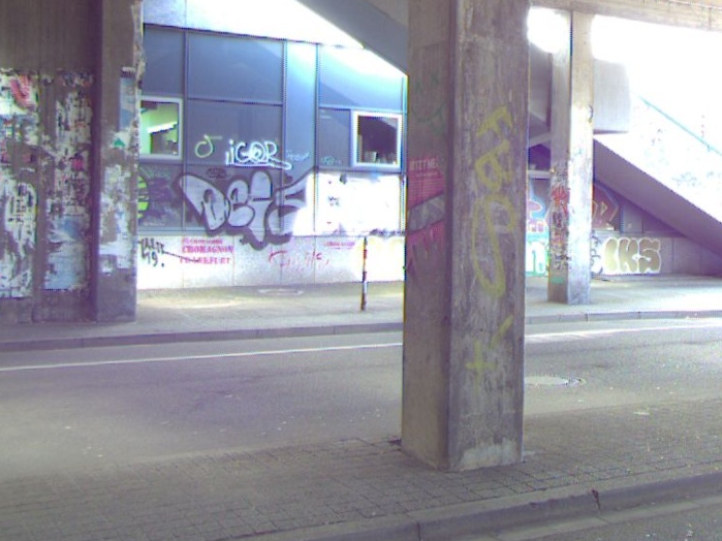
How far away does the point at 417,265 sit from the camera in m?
5.36

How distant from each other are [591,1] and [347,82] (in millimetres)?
4541

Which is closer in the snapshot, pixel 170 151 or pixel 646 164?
pixel 170 151

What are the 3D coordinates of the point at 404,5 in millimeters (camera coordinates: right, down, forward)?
(238, -1386, 5469)

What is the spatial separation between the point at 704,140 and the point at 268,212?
28.5ft

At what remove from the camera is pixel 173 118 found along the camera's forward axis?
16.5m

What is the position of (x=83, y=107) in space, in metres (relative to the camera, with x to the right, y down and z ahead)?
(-3.34, -1.91, 12.56)

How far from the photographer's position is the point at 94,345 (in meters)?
10.9

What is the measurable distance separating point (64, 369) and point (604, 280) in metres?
11.4

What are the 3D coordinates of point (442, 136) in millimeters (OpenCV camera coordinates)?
(422, -658, 5140)

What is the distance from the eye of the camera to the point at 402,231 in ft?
18.2

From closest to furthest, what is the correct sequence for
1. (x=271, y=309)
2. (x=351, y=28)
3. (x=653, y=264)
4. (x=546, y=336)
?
(x=546, y=336), (x=271, y=309), (x=351, y=28), (x=653, y=264)

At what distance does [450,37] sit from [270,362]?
16.4 feet

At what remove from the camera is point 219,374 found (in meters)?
8.87

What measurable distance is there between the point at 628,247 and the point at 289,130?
797cm

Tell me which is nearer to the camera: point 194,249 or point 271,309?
point 271,309

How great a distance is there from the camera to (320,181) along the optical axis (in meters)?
17.8

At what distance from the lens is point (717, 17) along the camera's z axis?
1694 centimetres

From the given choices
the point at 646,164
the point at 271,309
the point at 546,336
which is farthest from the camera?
the point at 646,164

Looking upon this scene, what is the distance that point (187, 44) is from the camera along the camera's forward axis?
1661 cm

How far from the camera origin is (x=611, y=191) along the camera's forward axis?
20.7 m

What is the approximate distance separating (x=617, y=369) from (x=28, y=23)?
7843 millimetres

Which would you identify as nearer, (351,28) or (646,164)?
(351,28)
